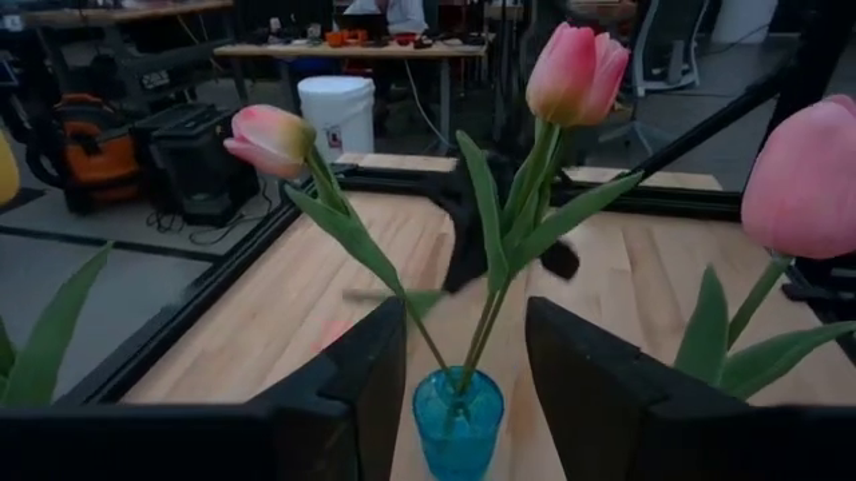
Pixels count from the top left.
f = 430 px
1. Determine which is closer to the fingertips between the pink tulip seen at (800, 189) and the broad leaf seen at (31, 382).
The pink tulip
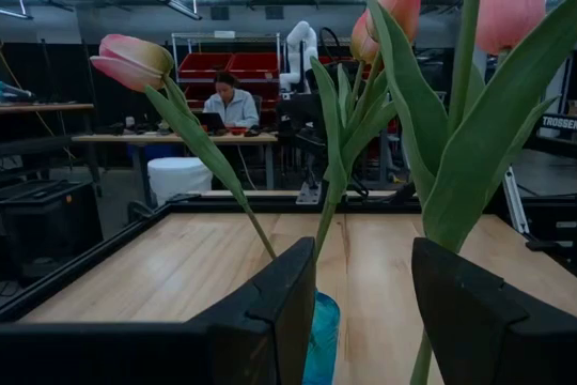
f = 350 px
2. Determine which is closer to the fingertips between the flower seen at (135, 60) and the broad leaf seen at (477, 150).
The broad leaf
